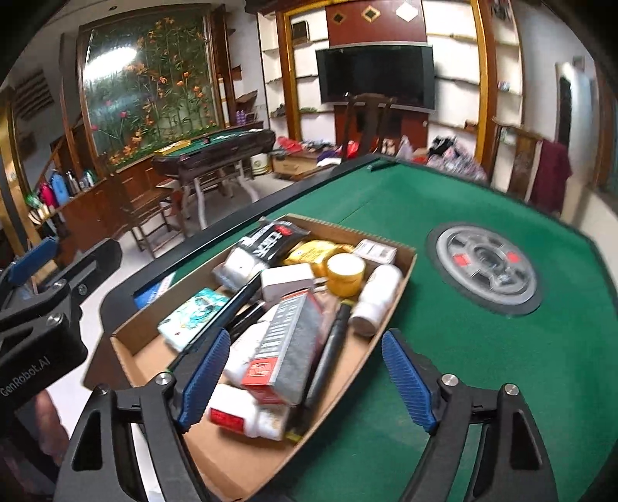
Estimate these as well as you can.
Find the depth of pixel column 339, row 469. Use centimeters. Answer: 13.0
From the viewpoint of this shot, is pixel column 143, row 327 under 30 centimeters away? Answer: Yes.
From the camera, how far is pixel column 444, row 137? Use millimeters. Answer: 1559
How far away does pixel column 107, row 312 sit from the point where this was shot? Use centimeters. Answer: 26.5
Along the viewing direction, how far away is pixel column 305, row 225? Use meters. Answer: 0.340
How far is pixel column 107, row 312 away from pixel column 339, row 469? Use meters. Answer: 0.365
